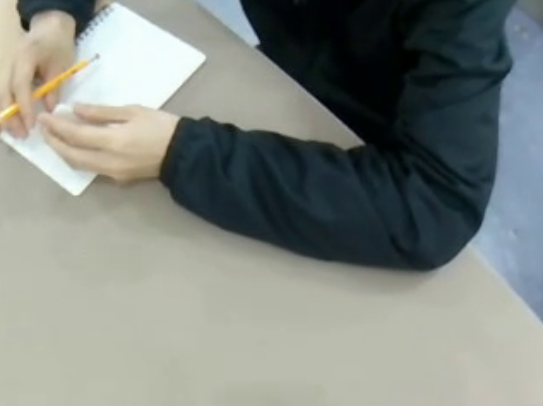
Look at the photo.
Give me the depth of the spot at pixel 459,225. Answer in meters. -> about 0.542 meters
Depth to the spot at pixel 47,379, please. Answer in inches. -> about 21.0 inches
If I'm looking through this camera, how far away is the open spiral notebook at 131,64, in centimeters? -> about 66.5 centimeters
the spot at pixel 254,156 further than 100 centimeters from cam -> nope
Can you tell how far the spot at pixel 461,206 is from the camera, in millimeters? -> about 541 millimeters
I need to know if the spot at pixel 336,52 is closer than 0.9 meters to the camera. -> yep
